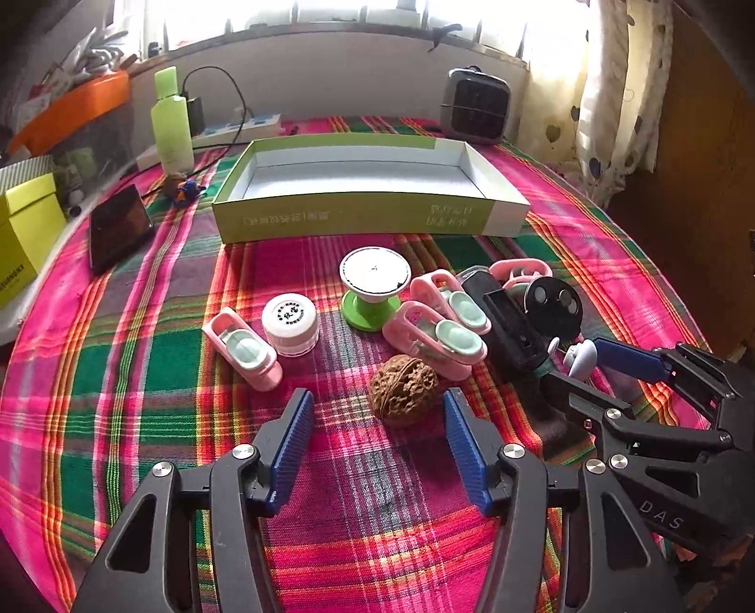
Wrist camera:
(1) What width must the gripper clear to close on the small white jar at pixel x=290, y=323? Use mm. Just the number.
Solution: 26
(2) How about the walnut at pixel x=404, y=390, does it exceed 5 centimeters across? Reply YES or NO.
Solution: NO
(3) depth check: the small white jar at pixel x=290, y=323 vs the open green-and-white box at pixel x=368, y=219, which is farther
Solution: open green-and-white box
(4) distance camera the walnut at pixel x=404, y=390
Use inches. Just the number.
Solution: 4.3
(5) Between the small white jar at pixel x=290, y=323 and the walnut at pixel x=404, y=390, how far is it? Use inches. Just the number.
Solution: 2.4
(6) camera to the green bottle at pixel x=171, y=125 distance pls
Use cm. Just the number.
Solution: 22.5
